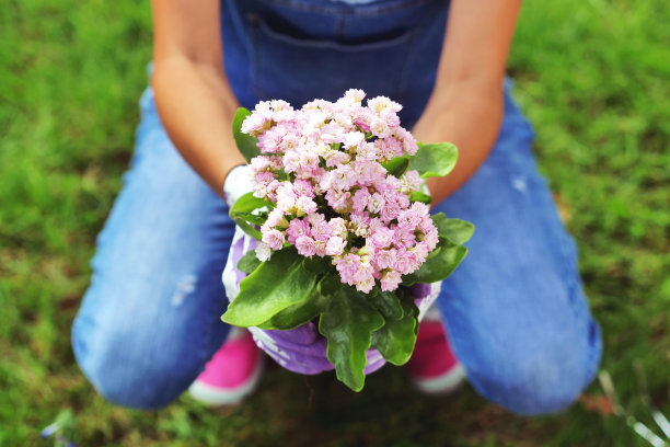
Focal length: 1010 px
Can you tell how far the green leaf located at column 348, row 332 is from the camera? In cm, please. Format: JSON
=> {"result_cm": 76.5}
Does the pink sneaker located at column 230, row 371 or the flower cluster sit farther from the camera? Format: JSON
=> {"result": "pink sneaker"}
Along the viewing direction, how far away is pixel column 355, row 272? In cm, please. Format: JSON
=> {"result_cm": 70.7}
